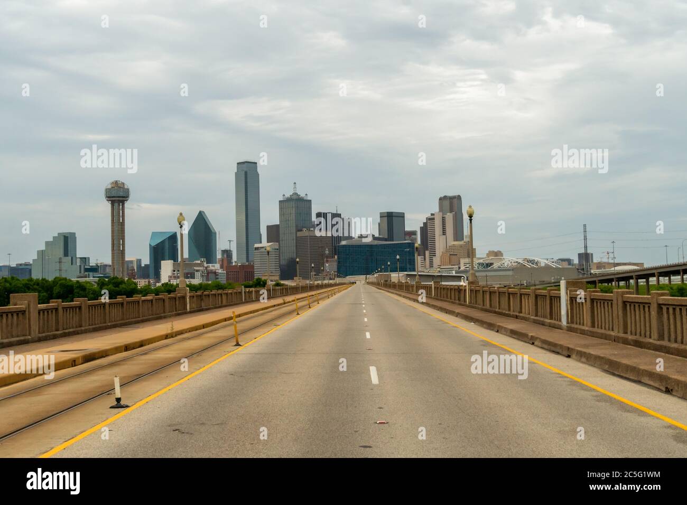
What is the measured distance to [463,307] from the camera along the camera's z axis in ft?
129

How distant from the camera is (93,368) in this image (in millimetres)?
15680

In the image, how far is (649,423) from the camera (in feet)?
28.6

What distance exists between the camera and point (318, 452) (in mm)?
7316

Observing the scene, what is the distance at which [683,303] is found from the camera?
42.9 feet

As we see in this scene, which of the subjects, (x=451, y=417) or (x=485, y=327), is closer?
(x=451, y=417)

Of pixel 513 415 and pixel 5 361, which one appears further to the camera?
pixel 5 361

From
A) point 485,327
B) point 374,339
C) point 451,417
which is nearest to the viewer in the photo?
point 451,417

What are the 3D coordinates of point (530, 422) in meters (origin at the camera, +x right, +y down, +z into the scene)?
(2.63, 2.39, 8.81)

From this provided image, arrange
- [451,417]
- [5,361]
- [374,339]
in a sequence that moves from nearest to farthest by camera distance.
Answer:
[451,417] < [5,361] < [374,339]

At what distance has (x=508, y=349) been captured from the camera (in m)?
18.0

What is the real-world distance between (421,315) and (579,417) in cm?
2800

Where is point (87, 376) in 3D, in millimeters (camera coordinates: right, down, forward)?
(-5819, 2828, 14289)

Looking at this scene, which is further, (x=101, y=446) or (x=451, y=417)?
(x=451, y=417)

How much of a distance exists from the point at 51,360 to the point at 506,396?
11.3 meters

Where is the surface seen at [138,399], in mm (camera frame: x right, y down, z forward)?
(-3622, 2587, 11094)

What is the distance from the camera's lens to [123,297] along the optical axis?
28.7 m

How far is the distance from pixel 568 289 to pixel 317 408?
44.1 ft

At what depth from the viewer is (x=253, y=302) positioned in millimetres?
59438

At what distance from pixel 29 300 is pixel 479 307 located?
2406 cm

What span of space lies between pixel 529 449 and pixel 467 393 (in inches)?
152

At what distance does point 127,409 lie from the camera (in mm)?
10164

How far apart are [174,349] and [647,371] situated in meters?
13.6
